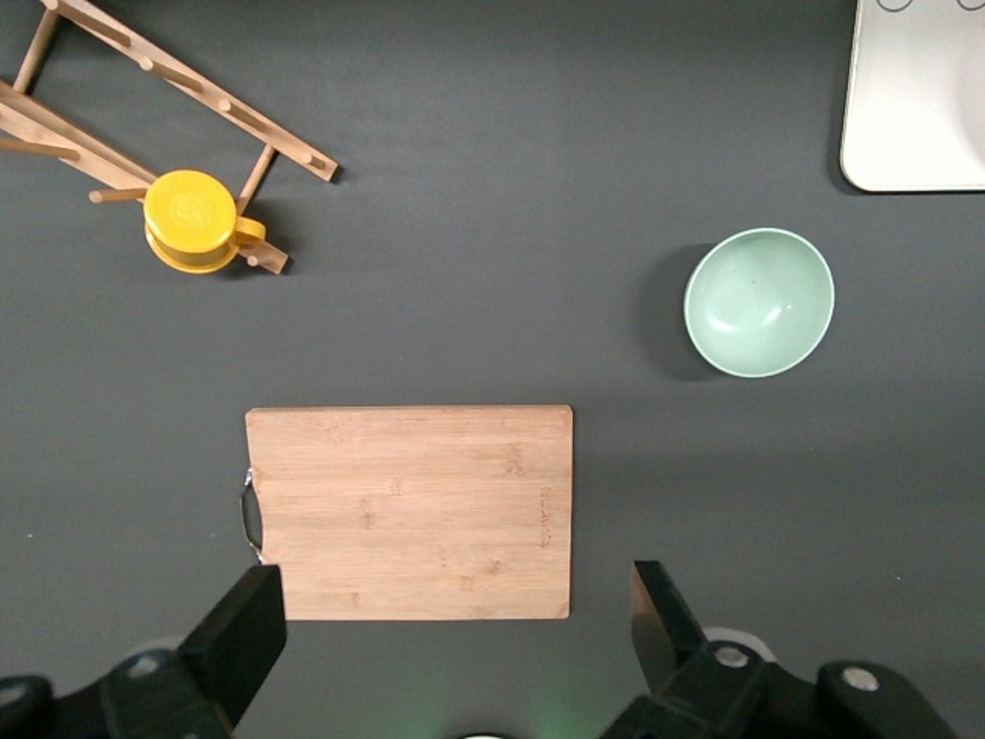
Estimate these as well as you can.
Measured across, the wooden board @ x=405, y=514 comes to thirty-two centimetres.
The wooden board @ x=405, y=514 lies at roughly sixty-two centimetres from the camera.
